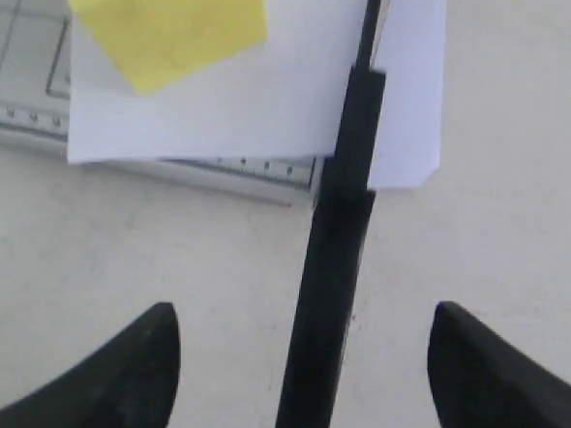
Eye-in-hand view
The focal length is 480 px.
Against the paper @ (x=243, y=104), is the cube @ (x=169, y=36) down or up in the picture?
up
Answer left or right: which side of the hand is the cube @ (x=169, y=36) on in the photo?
left
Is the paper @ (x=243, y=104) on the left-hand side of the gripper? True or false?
true
